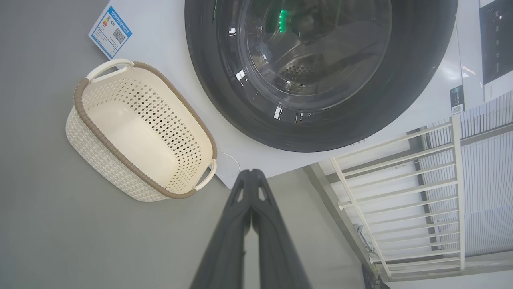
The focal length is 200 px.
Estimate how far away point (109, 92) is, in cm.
42.0
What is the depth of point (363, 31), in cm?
36.0
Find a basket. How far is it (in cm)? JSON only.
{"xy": [138, 133], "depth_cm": 50.3}
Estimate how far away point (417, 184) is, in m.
1.502
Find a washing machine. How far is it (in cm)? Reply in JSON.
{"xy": [309, 77], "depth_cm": 44.2}
